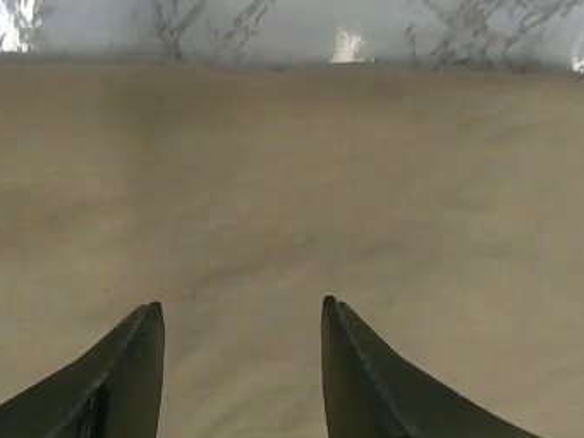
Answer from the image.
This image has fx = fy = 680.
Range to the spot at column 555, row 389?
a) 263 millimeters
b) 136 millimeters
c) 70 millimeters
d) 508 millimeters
a)
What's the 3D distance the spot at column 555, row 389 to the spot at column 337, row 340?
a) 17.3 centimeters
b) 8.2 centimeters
a)
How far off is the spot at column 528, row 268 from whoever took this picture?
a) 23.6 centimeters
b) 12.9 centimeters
a)
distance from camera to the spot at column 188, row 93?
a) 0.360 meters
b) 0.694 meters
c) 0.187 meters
c)
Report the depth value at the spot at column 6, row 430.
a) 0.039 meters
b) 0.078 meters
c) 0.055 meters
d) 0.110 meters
b)
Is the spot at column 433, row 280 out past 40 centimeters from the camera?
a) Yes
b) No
b)
